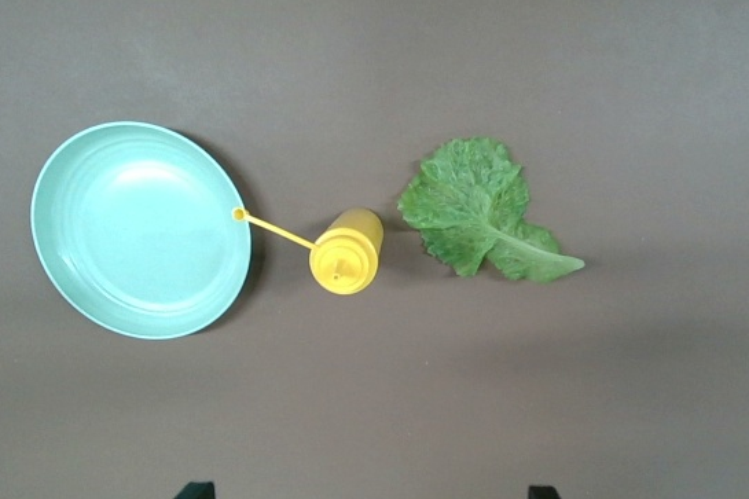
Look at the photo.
Suppose the picture were reflected as in a mirror. Where would the gripper sit relative to the green lettuce leaf, right or left?
Answer: Right
If the mint-green plate at <140, 244> gets towed away from the middle of the image, which side goes first, left or right?
Answer: Left
